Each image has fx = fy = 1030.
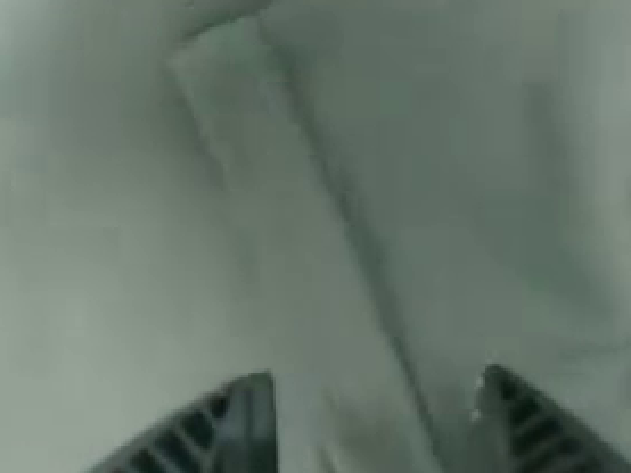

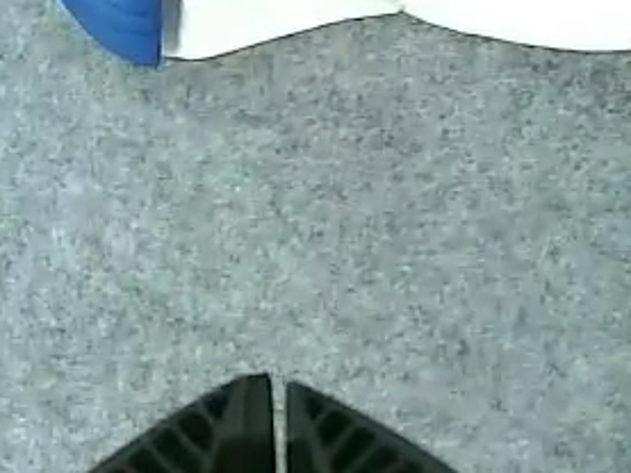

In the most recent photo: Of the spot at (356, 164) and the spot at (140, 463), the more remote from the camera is the spot at (356, 164).
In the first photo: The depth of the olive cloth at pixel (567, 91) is 17.7 centimeters.
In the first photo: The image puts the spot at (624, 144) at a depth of 17.5 centimeters.
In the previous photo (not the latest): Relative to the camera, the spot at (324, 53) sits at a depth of 18.8 centimeters.
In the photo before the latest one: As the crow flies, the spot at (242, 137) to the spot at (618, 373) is 8.0 centimeters.
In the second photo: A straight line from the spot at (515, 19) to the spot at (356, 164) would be 5.9 centimeters long.
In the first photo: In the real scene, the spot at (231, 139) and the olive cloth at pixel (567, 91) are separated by 6.2 centimeters, point to point.
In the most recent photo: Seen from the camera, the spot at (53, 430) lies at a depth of 31.7 centimeters.
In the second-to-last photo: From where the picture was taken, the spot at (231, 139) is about 19.3 centimeters away.
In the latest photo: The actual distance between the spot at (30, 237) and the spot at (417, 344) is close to 12.8 centimeters.
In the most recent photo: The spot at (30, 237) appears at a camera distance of 32.1 centimeters.
